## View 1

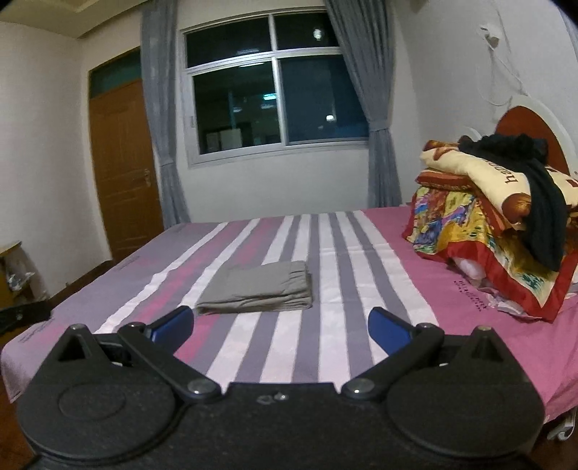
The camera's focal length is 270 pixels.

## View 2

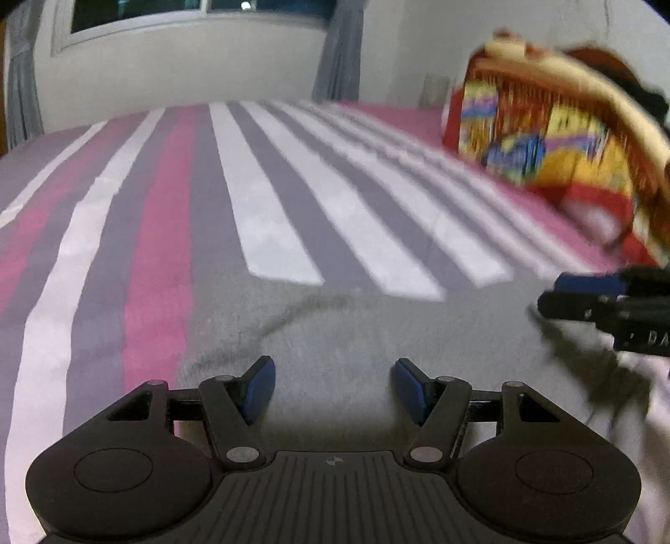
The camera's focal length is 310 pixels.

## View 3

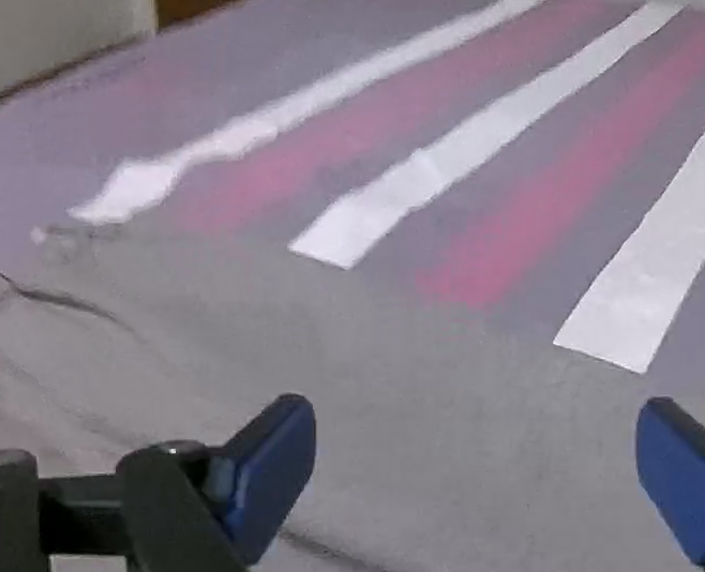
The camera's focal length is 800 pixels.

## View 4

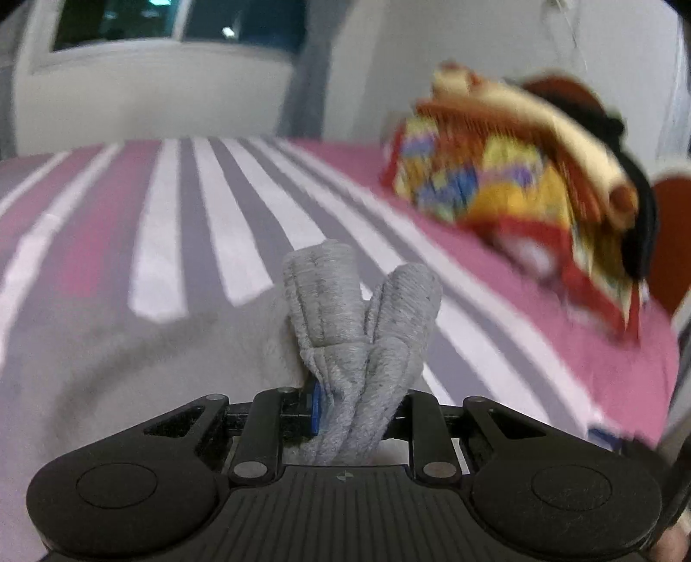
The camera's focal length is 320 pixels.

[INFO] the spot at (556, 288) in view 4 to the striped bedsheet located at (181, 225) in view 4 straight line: 0.7 m.
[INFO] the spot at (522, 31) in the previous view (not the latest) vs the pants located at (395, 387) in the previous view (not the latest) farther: The spot at (522, 31) in the previous view (not the latest).
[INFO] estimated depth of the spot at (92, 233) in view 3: 0.6 m.
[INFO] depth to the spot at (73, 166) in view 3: 0.7 m.
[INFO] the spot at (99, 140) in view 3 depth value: 0.8 m.
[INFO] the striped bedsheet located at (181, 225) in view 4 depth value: 0.4 m.
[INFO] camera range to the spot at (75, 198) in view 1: 2.0 m.
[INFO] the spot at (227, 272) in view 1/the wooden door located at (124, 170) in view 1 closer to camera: The spot at (227, 272) in view 1.
